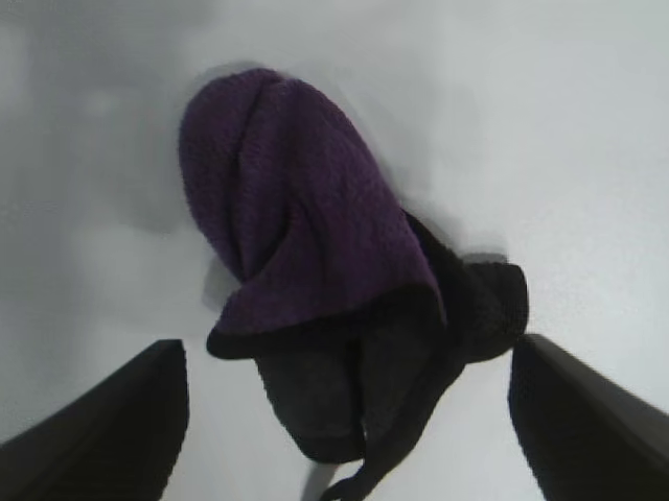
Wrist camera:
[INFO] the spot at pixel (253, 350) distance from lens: 0.163 m.
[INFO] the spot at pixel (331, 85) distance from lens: 0.178 m.
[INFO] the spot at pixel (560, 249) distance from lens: 0.180 m.
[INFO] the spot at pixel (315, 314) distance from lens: 0.160 m.
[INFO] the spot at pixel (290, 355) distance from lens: 0.163 m.
